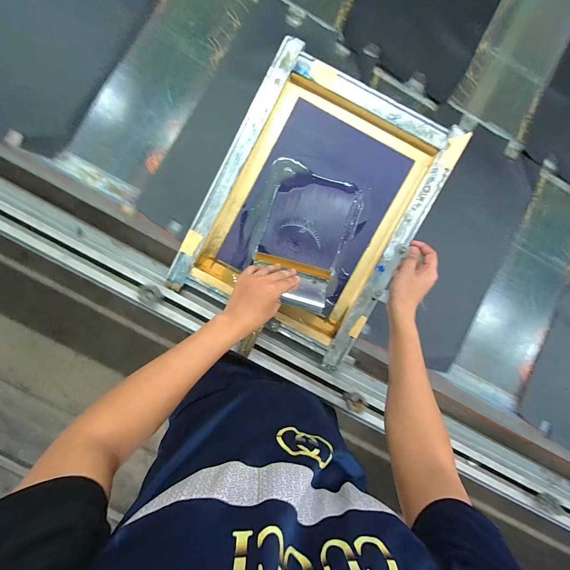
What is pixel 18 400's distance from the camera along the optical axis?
1.328 m

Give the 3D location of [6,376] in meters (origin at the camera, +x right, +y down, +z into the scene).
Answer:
(-1.228, 0.404, 1.283)

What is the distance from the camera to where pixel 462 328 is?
2.272ft

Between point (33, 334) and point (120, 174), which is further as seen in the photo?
point (33, 334)

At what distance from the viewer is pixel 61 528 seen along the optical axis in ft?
0.669

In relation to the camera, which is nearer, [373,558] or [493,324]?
[373,558]

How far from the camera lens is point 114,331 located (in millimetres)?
1458

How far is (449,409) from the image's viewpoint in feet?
2.259

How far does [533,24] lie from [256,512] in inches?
48.77

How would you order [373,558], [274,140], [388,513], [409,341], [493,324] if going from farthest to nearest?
[493,324] → [274,140] → [409,341] → [388,513] → [373,558]

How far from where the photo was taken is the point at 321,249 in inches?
23.91

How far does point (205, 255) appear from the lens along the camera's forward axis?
0.609m

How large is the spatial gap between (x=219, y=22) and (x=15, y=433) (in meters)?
1.834

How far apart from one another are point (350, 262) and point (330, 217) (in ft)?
0.337

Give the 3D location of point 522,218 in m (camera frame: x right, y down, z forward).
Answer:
(0.575, -0.162, 0.704)

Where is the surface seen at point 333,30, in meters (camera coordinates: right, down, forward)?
(0.114, -0.599, 0.684)

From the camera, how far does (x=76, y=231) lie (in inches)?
23.35

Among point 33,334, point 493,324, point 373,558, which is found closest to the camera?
point 373,558

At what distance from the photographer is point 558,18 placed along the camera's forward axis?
766 mm

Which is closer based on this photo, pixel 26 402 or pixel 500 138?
pixel 500 138

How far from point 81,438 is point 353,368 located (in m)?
0.502

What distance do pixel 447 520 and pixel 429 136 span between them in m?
0.605

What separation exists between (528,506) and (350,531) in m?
0.680
